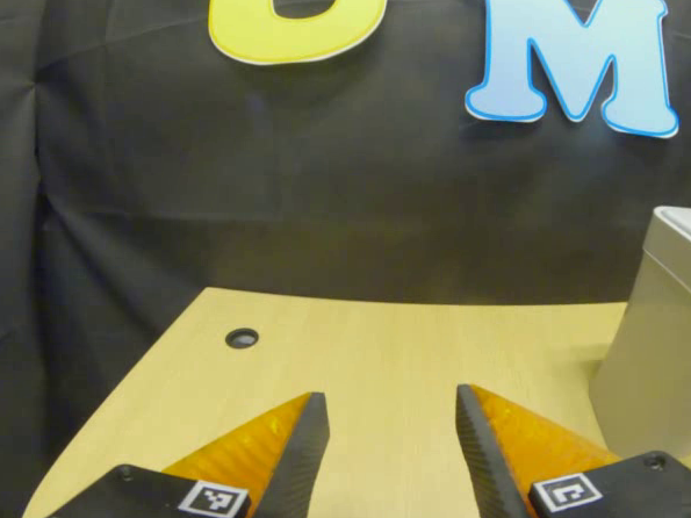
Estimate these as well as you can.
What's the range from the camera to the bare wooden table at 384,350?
52.6 cm.
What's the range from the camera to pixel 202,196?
59.1 cm.
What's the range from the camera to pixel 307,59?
44.4 cm.
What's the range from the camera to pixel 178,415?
40.6 cm.
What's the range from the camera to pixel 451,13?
37.7 cm.
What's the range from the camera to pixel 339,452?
36.7 cm.
